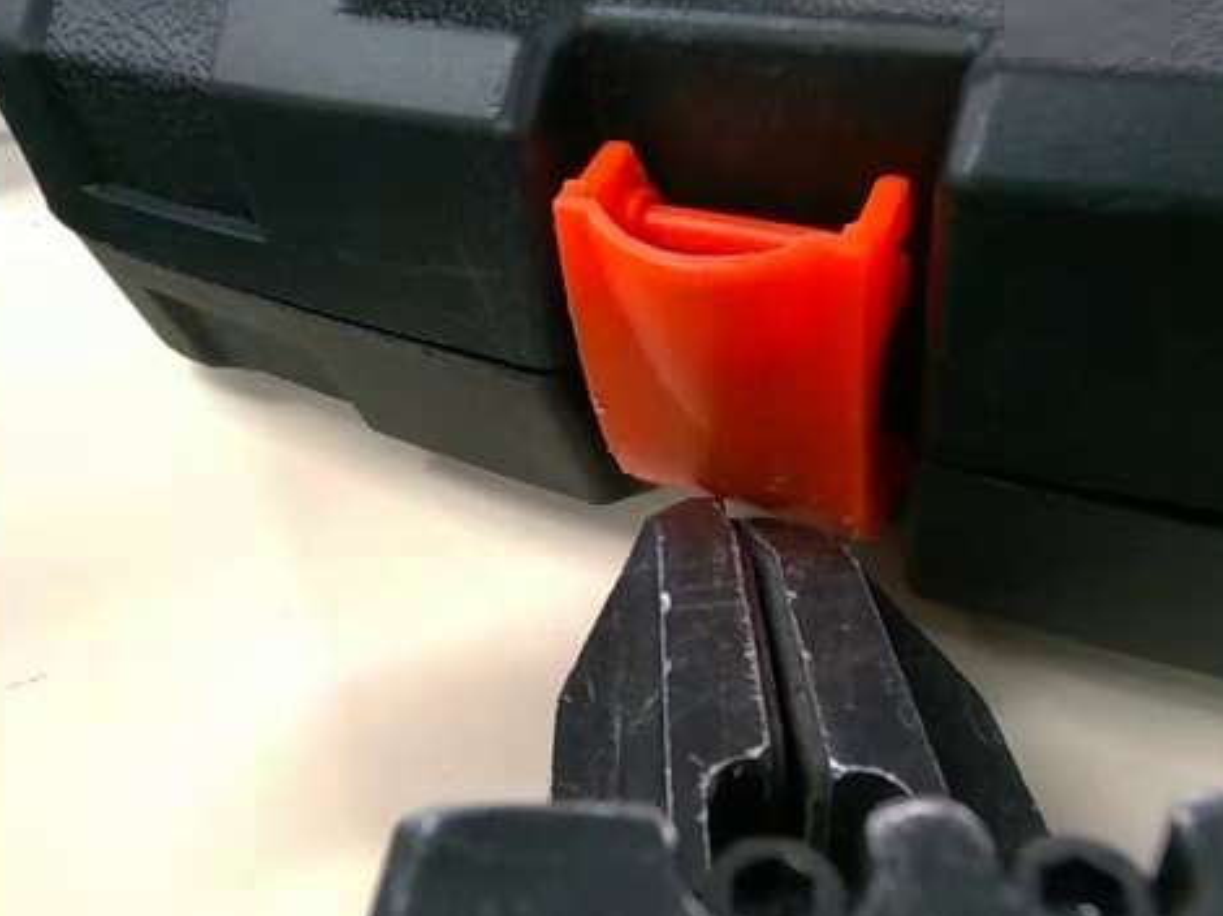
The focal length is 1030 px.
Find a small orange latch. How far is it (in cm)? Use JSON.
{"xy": [735, 363], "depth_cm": 7.6}
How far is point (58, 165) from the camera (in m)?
0.114
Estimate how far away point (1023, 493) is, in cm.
8.2
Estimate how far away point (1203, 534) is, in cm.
7.8
